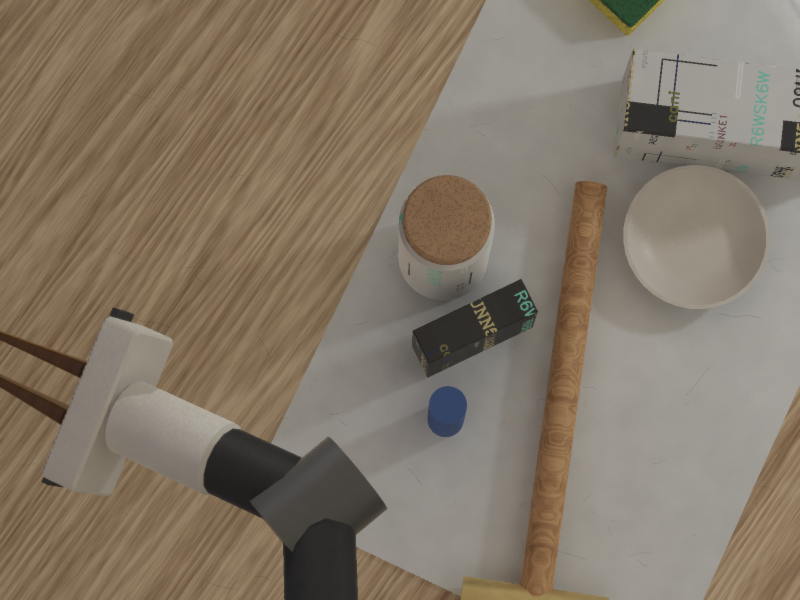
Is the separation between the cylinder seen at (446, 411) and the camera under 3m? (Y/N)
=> Y
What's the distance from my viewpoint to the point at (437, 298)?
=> 1.93m from the camera.
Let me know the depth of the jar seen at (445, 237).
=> Somewhere near 1.80m.
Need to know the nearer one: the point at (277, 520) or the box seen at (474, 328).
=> The point at (277, 520) is closest.
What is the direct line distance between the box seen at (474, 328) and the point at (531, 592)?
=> About 0.20m.
